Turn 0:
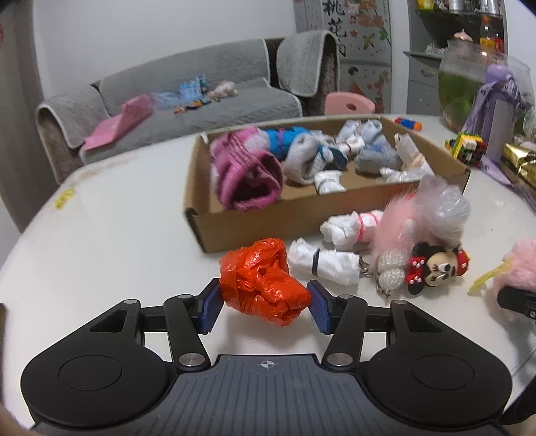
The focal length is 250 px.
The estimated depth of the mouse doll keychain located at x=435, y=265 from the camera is 155 mm.
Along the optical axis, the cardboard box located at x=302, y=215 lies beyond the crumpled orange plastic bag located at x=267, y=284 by 86 mm.
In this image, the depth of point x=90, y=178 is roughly 446 mm.
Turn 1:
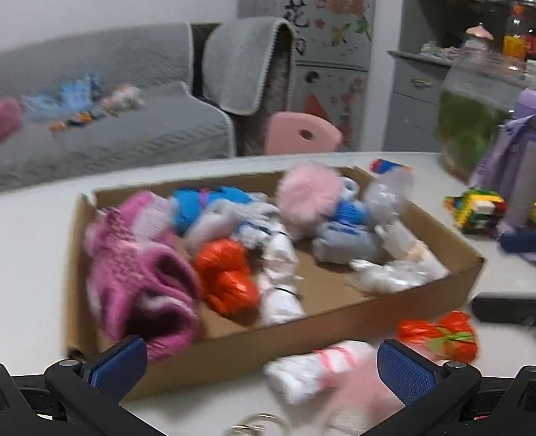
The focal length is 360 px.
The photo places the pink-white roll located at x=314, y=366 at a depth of 189 mm.
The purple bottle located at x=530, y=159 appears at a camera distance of 378 mm.
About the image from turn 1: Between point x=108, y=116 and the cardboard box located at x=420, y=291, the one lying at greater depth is point x=108, y=116.
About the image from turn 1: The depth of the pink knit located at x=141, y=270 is 195 mm.
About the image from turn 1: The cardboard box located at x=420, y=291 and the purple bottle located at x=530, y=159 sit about 296 mm from each other.
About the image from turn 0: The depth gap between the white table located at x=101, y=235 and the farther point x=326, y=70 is 756 mm.
